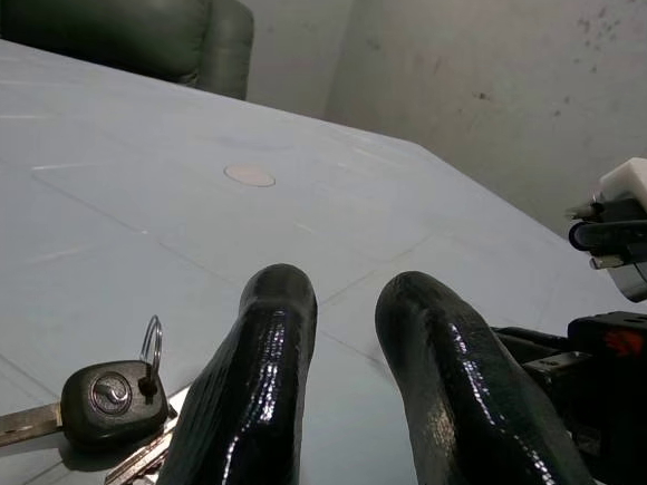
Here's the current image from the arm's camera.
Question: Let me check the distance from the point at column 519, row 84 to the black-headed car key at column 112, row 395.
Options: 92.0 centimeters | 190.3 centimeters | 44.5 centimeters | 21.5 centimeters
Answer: 92.0 centimeters

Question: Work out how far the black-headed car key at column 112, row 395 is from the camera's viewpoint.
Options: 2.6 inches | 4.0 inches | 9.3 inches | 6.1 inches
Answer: 6.1 inches

